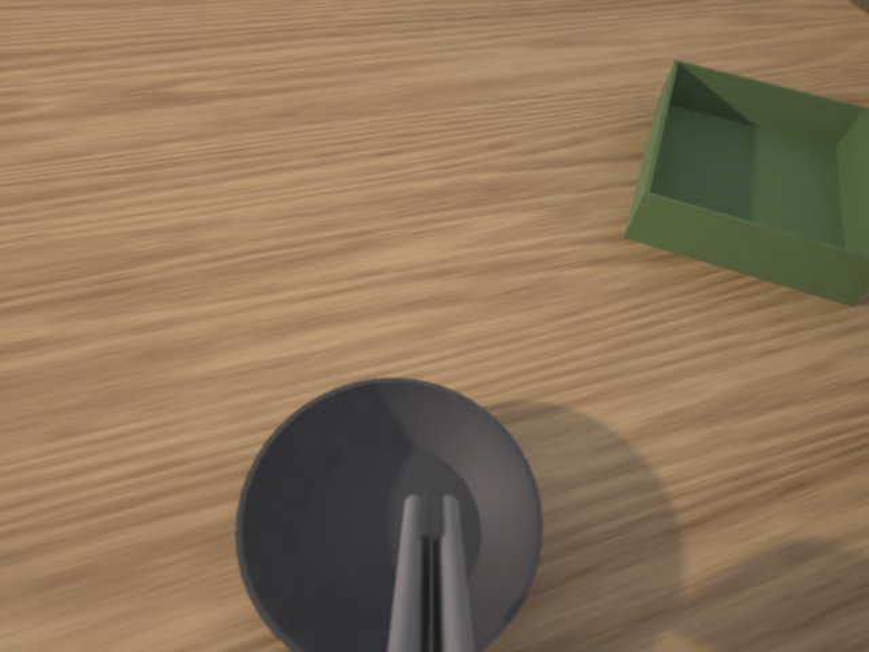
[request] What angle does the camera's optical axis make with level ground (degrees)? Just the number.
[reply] 53
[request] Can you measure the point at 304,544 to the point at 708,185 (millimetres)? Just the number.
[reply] 201
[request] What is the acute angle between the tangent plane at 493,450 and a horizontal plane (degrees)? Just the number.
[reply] 56
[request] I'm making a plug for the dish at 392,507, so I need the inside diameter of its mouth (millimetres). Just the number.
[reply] 66
